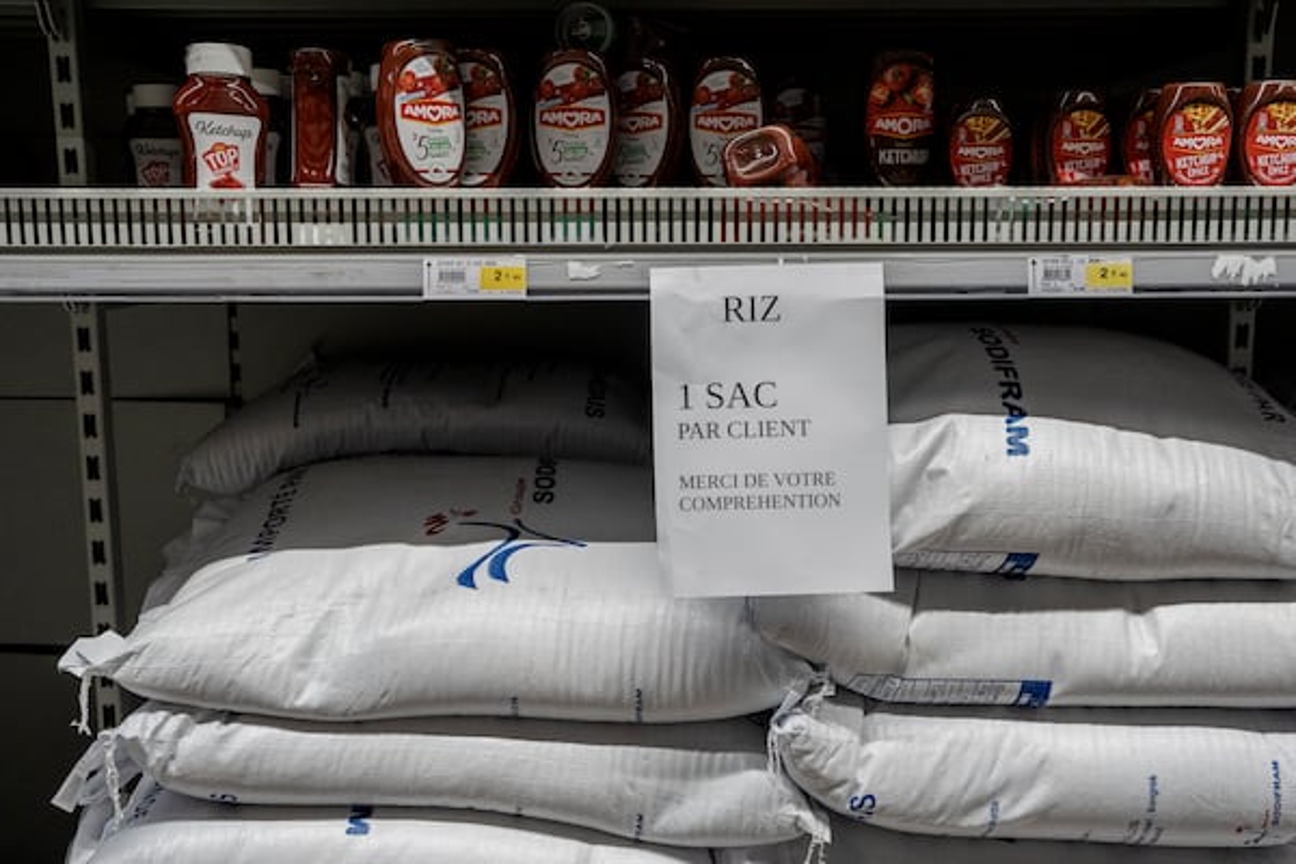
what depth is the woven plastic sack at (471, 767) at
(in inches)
The estimated depth of the woven plastic sack at (471, 767) from the camera is 59.4in.
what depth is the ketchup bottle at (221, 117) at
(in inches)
The estimated depth of the ketchup bottle at (221, 117) from the camera is 59.6in.
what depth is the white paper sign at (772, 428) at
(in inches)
The estimated depth of the white paper sign at (772, 428) from the camera is 57.1in.
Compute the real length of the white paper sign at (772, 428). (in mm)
The length of the white paper sign at (772, 428) is about 300mm.
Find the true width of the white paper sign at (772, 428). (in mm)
The real-world width of the white paper sign at (772, 428) is close to 212mm.
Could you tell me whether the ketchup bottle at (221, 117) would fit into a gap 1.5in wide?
No.
